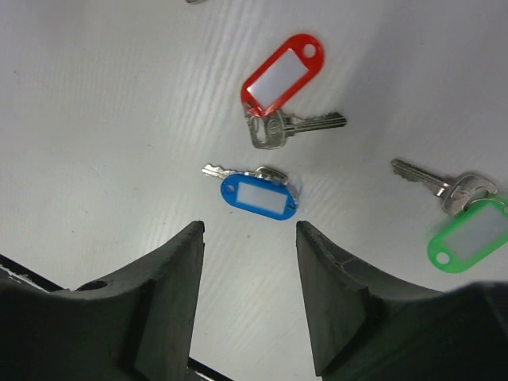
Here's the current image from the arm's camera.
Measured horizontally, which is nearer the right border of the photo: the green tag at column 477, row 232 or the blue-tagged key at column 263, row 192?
The green tag.
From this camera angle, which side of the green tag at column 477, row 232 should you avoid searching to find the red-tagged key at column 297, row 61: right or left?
Right.
